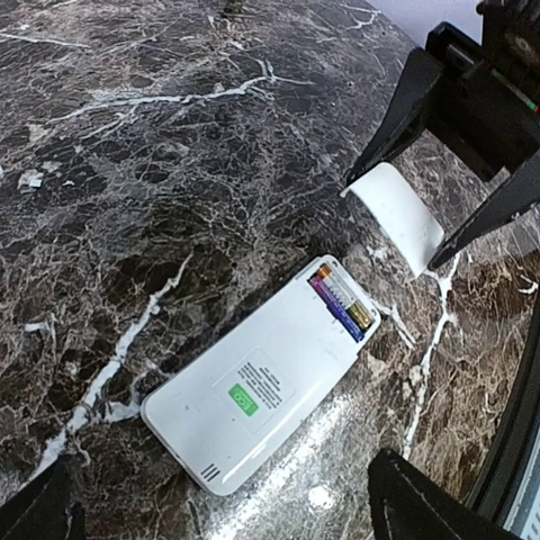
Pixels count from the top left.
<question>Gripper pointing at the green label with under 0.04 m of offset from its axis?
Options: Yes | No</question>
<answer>Yes</answer>
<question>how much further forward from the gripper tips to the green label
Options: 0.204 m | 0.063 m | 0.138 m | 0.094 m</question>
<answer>0.063 m</answer>
